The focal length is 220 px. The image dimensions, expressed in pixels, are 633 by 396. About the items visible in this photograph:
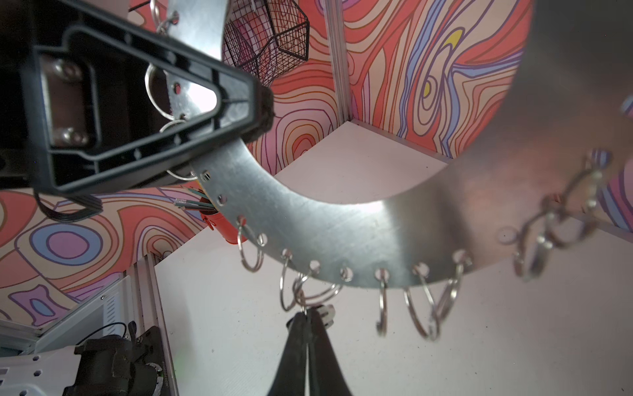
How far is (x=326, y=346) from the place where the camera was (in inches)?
2.85

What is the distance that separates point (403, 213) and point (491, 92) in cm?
53.1

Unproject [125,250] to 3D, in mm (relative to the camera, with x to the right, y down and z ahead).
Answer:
(-458, 127, 564)

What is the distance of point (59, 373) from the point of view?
0.907 ft

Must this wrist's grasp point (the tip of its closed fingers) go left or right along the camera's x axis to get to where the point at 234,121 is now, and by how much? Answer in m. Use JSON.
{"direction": "left", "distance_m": 0.026}

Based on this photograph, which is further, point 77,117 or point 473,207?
point 77,117

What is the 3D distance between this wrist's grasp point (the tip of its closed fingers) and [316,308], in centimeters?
0.8

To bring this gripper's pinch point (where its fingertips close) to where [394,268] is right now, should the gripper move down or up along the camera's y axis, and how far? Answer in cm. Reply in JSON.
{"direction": "up", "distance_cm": 3.0}

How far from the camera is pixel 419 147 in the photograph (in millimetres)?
613

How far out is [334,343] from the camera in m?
0.369

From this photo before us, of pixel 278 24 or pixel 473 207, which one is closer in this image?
pixel 473 207

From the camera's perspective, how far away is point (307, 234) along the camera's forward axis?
80 mm

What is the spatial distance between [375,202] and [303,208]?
0.025 metres

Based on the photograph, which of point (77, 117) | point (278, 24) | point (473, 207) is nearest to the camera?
point (473, 207)

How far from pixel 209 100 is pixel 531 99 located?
9.6cm

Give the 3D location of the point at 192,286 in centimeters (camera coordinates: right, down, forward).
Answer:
(-25.7, 18.8, 50.5)

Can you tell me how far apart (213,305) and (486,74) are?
690mm

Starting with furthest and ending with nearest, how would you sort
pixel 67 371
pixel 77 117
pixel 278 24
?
1. pixel 278 24
2. pixel 67 371
3. pixel 77 117

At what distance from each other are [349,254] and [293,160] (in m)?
0.704

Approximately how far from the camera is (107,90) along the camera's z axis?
0.282ft

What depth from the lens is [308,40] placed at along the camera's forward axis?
433 millimetres

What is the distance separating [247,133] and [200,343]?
0.476 metres

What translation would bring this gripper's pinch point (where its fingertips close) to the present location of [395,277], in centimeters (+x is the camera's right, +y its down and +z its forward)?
(2.8, -2.7, -2.4)

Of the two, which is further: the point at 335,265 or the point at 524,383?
the point at 524,383

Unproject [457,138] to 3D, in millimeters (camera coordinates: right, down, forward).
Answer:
(364, -133, 532)

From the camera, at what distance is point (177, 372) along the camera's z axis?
1.311 ft

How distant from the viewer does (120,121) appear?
0.296ft
